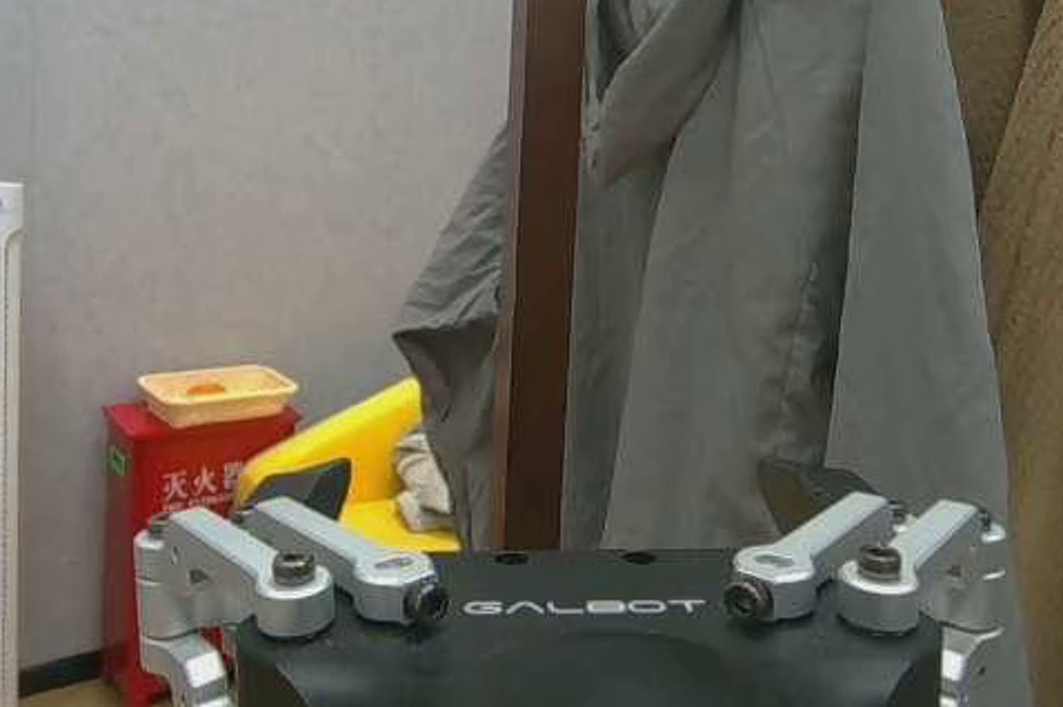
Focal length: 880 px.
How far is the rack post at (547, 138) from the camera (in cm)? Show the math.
Physical span ≈ 4.0 cm
Edge pixels: (510, 136), (579, 140)
Span in the image = √((579 − 510)² + (140 − 136)²) = 69 px
Depth = focal length × physical span ÷ span in the image = 880 × 4.0 ÷ 69 = 51.0 cm
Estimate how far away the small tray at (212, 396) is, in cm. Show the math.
Physical span ≈ 29.6 cm
Edge pixels: (147, 403), (297, 388)
Span in the image = √((297 − 147)² + (403 − 388)²) = 151 px
Depth = focal length × physical span ÷ span in the image = 880 × 29.6 ÷ 151 = 172.5 cm
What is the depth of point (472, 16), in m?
2.27
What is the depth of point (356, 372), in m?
2.18
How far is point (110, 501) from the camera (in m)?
1.79
